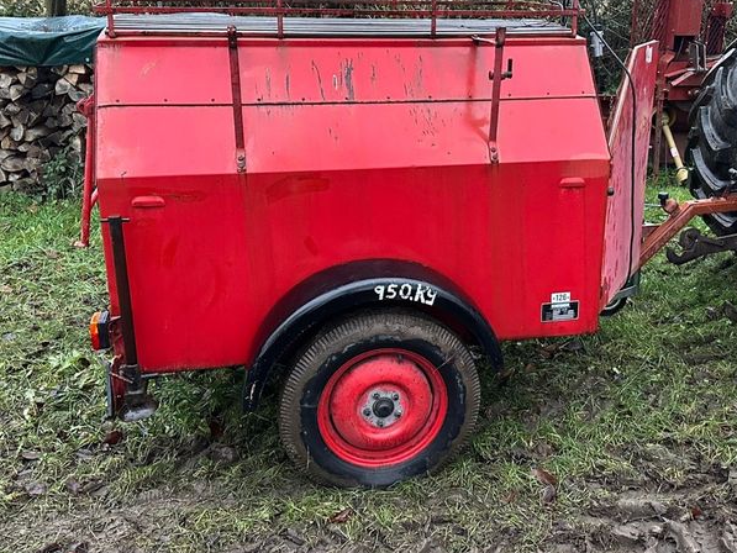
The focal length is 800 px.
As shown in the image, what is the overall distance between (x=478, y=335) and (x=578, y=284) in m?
0.42

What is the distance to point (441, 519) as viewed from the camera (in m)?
2.68

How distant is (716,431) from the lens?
3006 mm

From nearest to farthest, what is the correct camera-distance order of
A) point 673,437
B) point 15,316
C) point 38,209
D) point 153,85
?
point 153,85
point 673,437
point 15,316
point 38,209

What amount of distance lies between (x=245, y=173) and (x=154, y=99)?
374 mm

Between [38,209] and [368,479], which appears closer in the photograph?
[368,479]

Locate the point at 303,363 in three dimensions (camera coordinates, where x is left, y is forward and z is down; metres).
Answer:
(0.21, 2.67, 0.28)

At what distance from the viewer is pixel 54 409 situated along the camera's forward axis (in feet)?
11.3

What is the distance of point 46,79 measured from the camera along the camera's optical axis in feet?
20.6

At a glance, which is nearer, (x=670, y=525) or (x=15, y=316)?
(x=670, y=525)

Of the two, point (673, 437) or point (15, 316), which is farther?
point (15, 316)

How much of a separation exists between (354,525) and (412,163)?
1.18 meters

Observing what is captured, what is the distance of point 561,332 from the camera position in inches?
114

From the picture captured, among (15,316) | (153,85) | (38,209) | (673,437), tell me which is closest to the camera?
(153,85)

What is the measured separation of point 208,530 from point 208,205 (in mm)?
1041

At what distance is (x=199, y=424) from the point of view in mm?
3243

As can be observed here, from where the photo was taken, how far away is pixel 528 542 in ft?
8.36

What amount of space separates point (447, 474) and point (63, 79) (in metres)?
4.77

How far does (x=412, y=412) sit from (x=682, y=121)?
16.1 feet

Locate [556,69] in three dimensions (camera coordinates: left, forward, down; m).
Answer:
(-0.65, 2.70, -0.71)

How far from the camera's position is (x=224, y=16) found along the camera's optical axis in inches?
136

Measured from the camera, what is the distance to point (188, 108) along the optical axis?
8.31ft

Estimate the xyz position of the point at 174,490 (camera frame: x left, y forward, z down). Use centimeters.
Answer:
(67, 292, 74)
